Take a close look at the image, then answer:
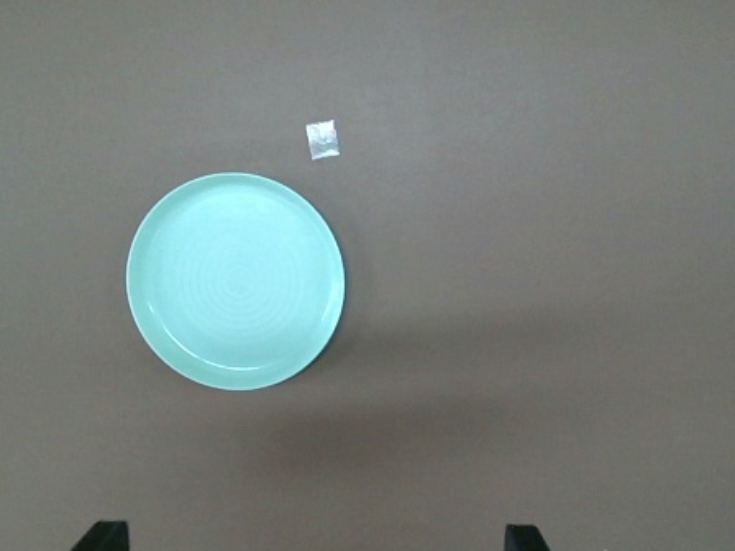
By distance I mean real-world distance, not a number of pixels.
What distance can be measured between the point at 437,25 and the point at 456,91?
2.16 inches

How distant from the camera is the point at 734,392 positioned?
1.824 feet

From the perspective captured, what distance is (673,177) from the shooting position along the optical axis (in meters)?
0.538

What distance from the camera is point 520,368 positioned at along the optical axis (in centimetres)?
55.5

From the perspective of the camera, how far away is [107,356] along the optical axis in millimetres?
556

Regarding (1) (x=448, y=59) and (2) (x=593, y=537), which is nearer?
(1) (x=448, y=59)

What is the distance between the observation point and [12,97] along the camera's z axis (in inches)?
21.01

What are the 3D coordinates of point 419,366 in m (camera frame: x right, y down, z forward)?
(0.045, 0.080, 0.555)

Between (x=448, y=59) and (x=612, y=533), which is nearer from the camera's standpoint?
(x=448, y=59)

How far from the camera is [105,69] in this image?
53.1cm

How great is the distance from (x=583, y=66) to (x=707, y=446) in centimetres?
35.0

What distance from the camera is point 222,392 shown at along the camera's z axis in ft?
1.835

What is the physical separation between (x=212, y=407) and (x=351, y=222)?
20.6 cm

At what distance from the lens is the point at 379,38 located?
1.732 ft

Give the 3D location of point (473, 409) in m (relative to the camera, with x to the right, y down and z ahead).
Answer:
(0.093, 0.118, 0.559)

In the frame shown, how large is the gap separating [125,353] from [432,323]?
0.890 ft

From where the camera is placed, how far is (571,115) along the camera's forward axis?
53.3cm

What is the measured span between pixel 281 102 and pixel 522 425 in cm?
34.8

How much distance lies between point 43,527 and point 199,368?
8.56 inches

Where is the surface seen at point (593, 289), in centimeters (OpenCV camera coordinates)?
(19.4, 1.2, 54.8)
